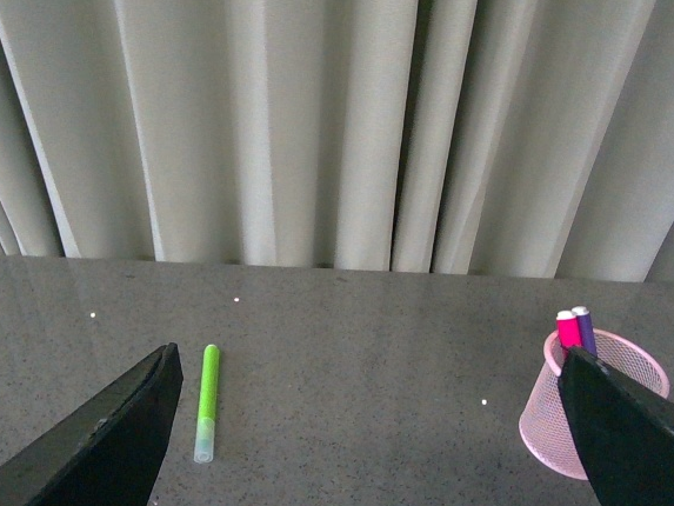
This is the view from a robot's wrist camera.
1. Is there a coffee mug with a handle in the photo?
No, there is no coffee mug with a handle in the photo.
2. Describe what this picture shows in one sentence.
Two dark gripper fingers frame a grey surface with a green marker lying on it and a pink mesh cup holding two markers at the right, in front of pale grey curtains.
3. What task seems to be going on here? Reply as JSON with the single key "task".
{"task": "putting markers into the pink mesh cup"}
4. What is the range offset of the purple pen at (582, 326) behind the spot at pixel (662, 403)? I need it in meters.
0.293
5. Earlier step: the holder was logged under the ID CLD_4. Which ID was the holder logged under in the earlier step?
The holder was logged under the ID CLD_4.
